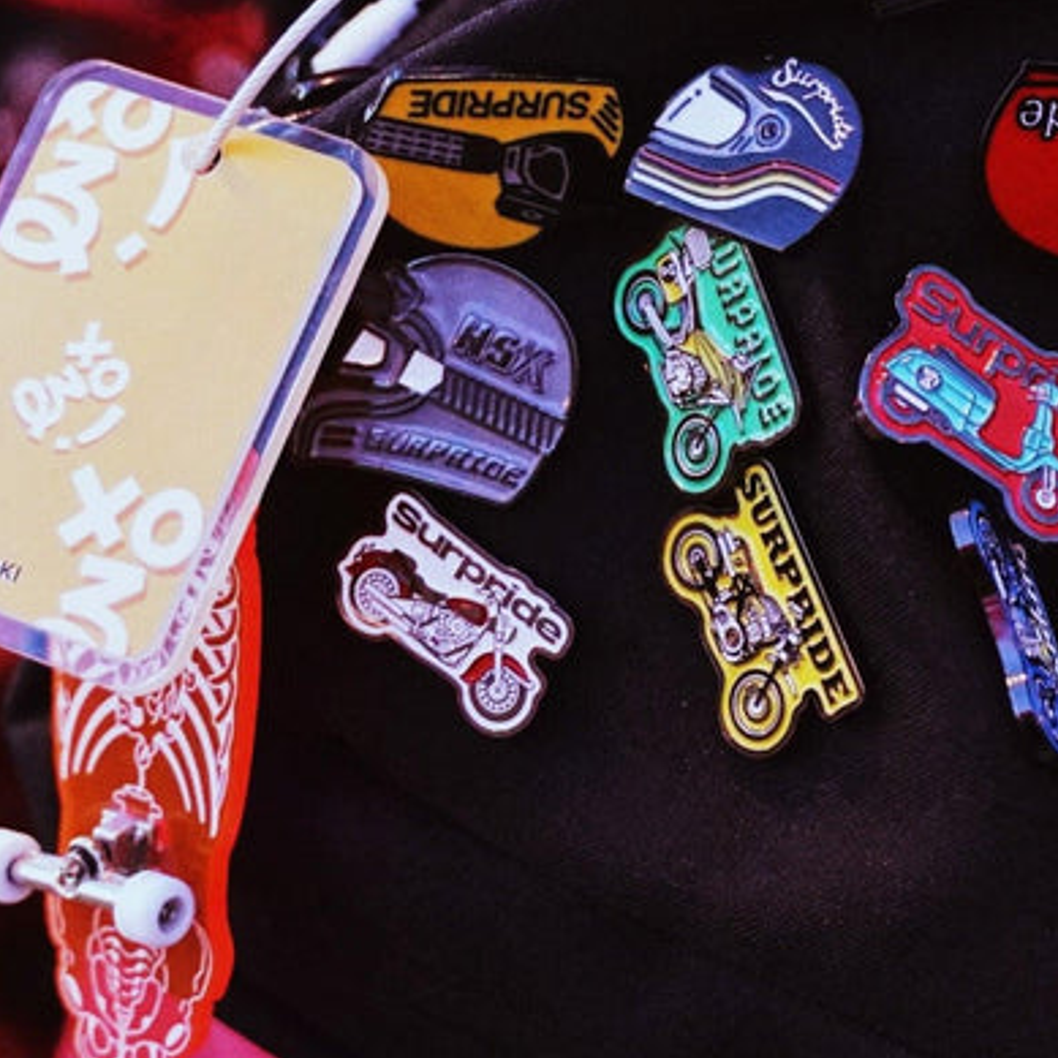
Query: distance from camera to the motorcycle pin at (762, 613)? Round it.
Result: approximately 28 centimeters
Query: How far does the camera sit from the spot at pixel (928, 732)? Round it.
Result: approximately 28 centimeters
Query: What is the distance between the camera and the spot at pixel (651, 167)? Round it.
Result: approximately 29 centimeters
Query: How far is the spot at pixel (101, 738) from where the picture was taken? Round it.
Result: approximately 29 centimeters
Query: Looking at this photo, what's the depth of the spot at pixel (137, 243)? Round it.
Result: approximately 27 centimeters
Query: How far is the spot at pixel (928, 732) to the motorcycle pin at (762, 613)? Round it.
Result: approximately 2 centimeters
